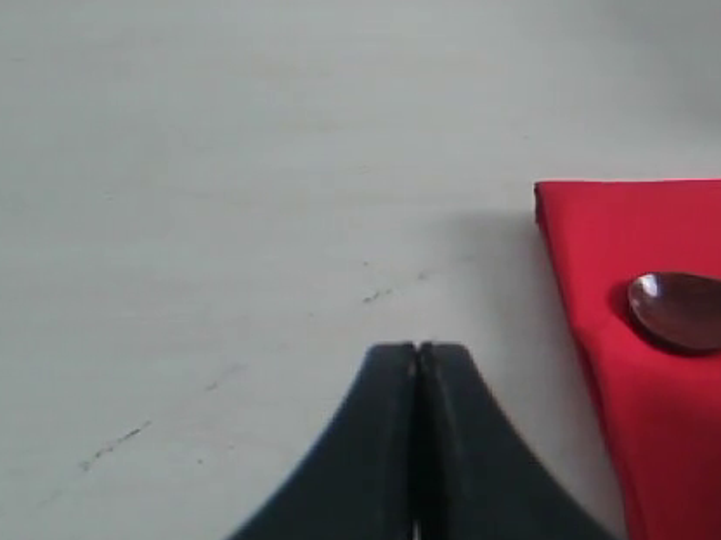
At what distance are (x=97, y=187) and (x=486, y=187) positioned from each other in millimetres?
209

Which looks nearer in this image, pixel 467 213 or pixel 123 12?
pixel 467 213

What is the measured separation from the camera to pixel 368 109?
52.0 cm

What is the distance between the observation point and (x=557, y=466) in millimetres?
362

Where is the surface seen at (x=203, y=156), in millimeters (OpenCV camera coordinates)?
(-89, -65, 487)

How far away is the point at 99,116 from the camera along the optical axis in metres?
0.52

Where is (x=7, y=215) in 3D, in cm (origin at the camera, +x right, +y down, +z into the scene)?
(-18.1, -2.9, 45.4)

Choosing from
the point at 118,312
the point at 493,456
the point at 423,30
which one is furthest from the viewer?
the point at 423,30

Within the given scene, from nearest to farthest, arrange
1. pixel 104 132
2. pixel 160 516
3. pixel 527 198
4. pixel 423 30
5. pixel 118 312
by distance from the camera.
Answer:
pixel 160 516 → pixel 118 312 → pixel 527 198 → pixel 104 132 → pixel 423 30

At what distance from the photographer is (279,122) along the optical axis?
1.683ft

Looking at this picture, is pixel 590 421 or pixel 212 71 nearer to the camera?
pixel 590 421

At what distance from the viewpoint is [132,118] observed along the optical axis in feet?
1.71

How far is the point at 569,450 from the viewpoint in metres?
0.32

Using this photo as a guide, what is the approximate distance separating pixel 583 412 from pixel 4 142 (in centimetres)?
36.0

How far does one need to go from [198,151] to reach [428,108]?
0.463ft

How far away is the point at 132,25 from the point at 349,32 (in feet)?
0.52

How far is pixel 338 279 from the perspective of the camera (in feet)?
1.33

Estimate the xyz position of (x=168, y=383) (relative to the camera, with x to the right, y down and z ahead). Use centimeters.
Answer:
(-7.8, 4.6, 36.6)

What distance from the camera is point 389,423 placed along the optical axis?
9.5 centimetres

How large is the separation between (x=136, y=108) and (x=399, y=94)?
163 mm

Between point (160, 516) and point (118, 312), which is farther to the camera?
point (118, 312)

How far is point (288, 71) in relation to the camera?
1.849 feet

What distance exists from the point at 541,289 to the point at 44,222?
0.829ft
